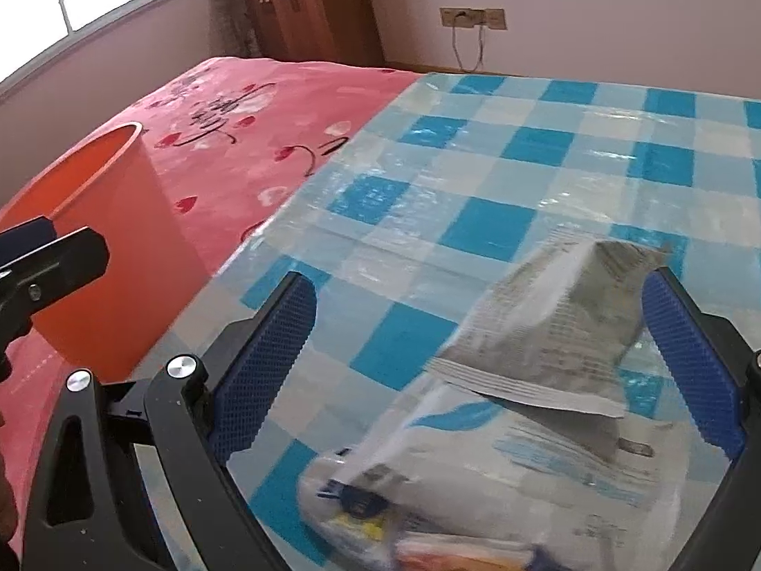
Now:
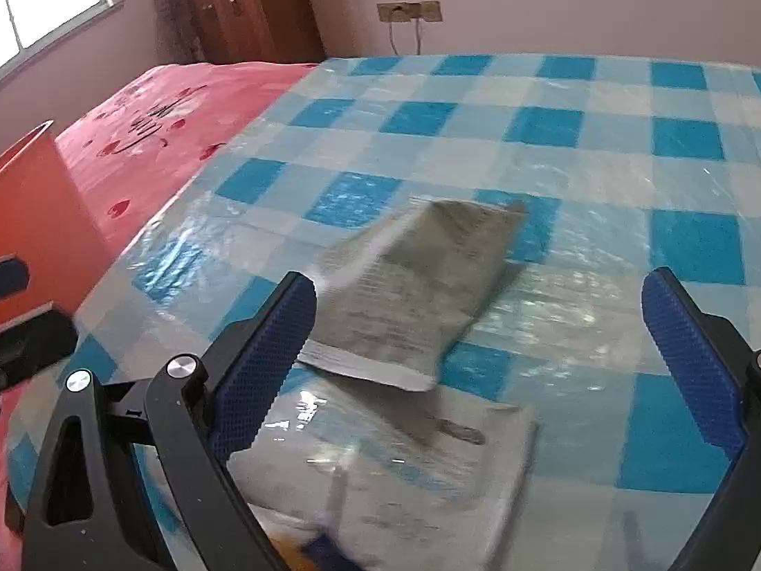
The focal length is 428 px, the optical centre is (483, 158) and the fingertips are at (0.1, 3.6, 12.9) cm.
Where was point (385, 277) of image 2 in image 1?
[573, 315]
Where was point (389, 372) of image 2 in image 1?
[587, 401]
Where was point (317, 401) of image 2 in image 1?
[514, 432]
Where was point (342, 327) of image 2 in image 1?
[533, 362]
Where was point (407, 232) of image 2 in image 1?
[581, 272]
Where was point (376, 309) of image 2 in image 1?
[569, 345]
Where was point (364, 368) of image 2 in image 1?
[560, 400]
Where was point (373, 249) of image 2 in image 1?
[555, 288]
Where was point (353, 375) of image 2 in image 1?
[550, 406]
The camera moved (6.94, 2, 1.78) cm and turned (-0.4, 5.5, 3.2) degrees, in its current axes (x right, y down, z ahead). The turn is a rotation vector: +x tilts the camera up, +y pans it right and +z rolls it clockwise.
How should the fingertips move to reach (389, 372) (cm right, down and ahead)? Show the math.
Match in image 1: (587, 401)
Lens distortion: too large to triangulate
Estimated depth ~ 14.4 cm
Right of the camera ~ -3.5 cm
Down from the camera ~ 8.0 cm
From the fingertips = (right, down, depth) - fingertips = (-3.5, 8.0, 14.4) - (0.1, 3.6, 12.9) = (-3.6, 4.4, 1.5) cm
Would closing now pinch that exact spot? no
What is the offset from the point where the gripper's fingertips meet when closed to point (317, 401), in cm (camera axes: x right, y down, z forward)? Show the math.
Match in image 1: (514, 432)
Lens distortion: too large to triangulate
Estimated depth ~ 13.9 cm
Right of the camera ~ -6.5 cm
Down from the camera ~ 9.5 cm
From the fingertips = (right, down, depth) - fingertips = (-6.5, 9.5, 13.9) - (0.1, 3.6, 12.9) = (-6.6, 5.9, 1.0) cm
Would closing now pinch that exact spot? no
